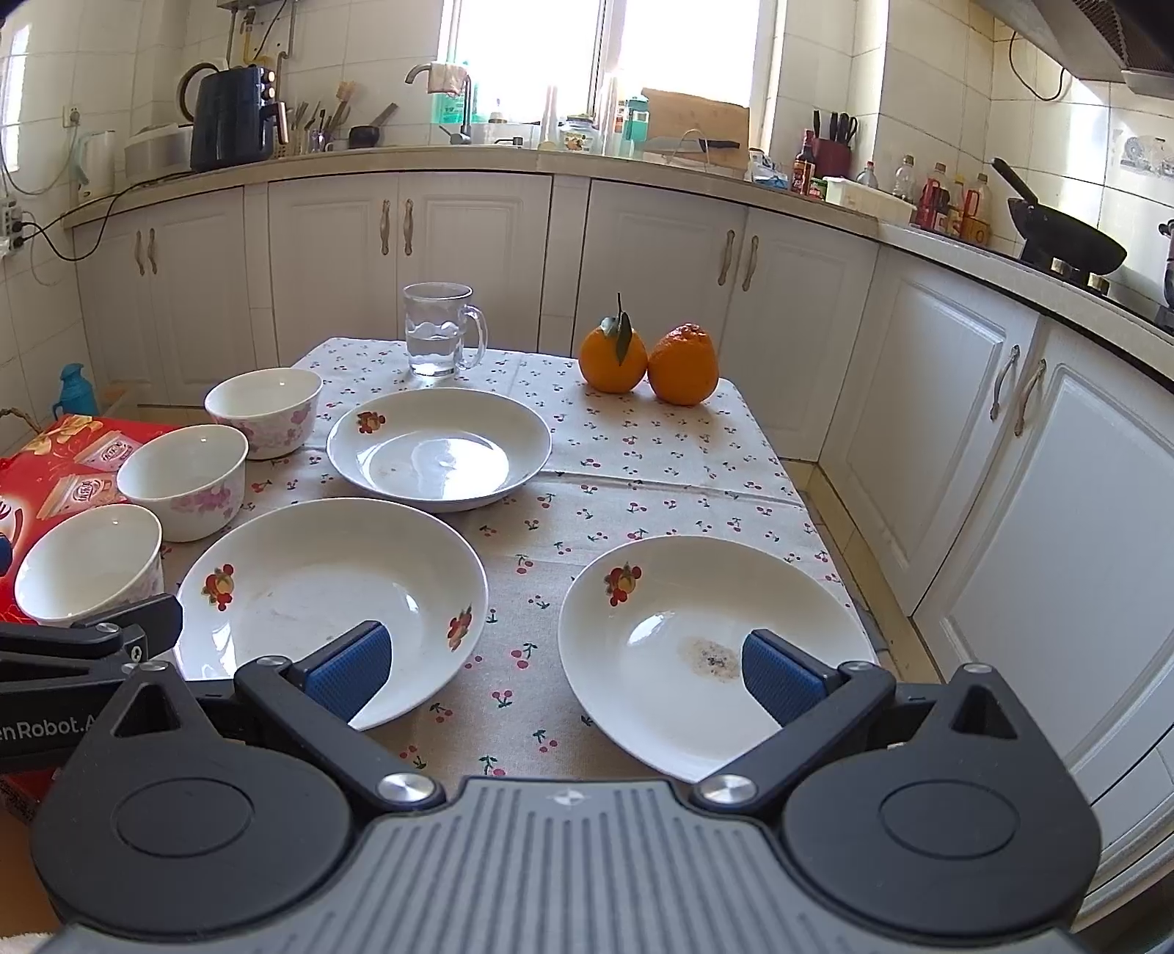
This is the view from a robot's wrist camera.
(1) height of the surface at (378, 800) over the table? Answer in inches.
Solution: 6.9 inches
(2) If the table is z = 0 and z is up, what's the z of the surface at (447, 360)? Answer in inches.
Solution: 0.9 inches
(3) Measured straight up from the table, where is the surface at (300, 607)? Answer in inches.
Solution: 0.0 inches
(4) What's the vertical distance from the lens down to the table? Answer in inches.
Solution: 9.2 inches
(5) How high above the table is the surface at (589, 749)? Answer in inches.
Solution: 0.0 inches
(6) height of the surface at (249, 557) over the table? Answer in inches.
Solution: 0.7 inches
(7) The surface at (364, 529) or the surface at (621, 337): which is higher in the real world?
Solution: The surface at (621, 337)
